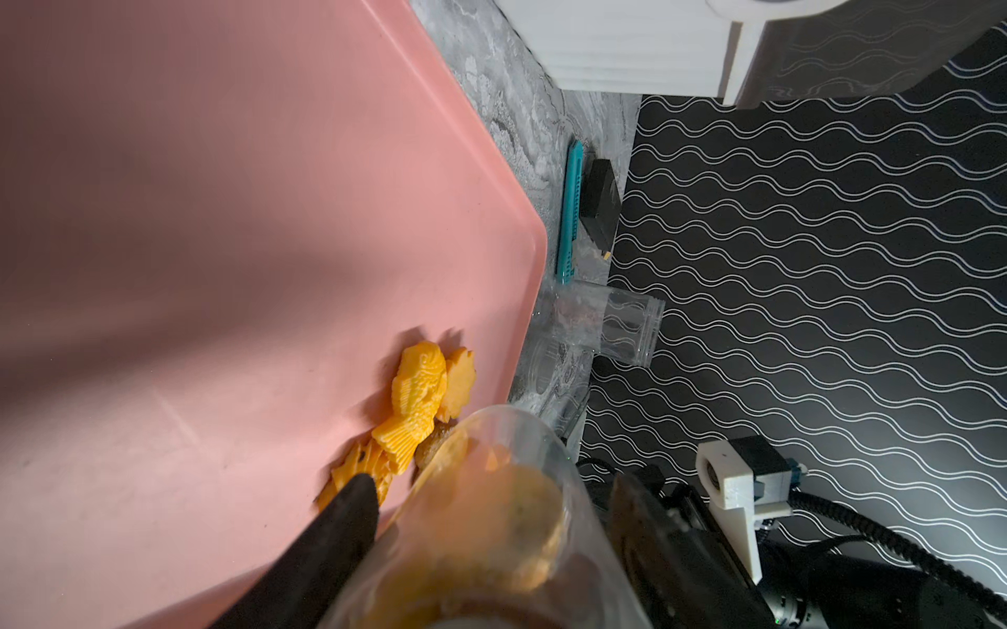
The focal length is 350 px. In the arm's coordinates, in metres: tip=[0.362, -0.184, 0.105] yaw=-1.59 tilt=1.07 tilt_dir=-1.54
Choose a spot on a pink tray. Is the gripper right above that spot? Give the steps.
Pink tray: pixel (267, 213)
Spot straight below the gripper: (294, 393)
Gap right in the picture ~ 0.006 m (measured in the arm's xy plane; from this camera angle, the point appears left of the landing spot)
Gap up in the picture ~ 0.063 m
Picture right, in the arm's axes = (cos(yaw), sin(yaw)) = (cos(-1.59), sin(-1.59)) = (-0.019, -1.000)
Picture up, in the arm's axes = (-sin(yaw), cos(yaw)) = (1.000, -0.019)
Move = gap right * picture right + gap up * picture up = 0.006 * (-0.019, -1.000) + 0.063 * (1.000, -0.019) = (0.063, -0.007) m
New position = tip + move = (0.362, -0.184) + (0.063, -0.007) = (0.425, -0.191) m
Length of the move = sqrt(0.063**2 + (-0.007)**2) = 0.063 m
Lined up (within 0.02 m)? 0.063 >= 0.02, so no
